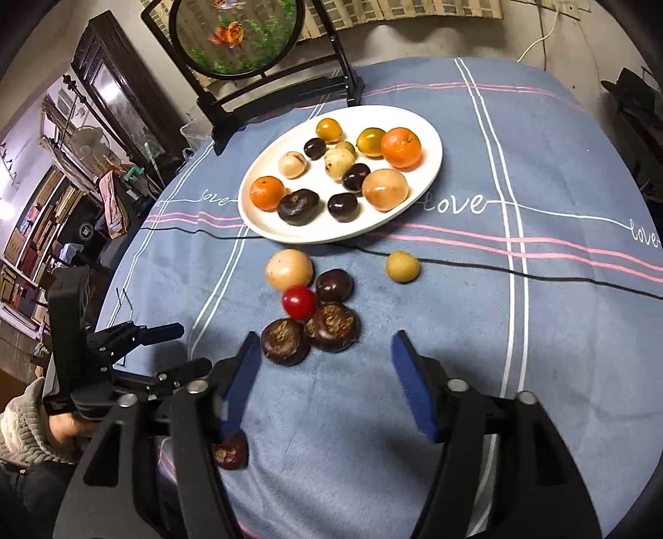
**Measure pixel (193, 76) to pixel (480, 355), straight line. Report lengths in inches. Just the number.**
28.3

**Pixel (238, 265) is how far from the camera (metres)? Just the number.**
0.298

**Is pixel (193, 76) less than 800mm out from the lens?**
yes

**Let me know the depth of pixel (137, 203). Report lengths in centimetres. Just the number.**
236.9

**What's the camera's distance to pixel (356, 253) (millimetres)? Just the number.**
240

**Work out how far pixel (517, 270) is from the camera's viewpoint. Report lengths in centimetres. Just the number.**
16.6

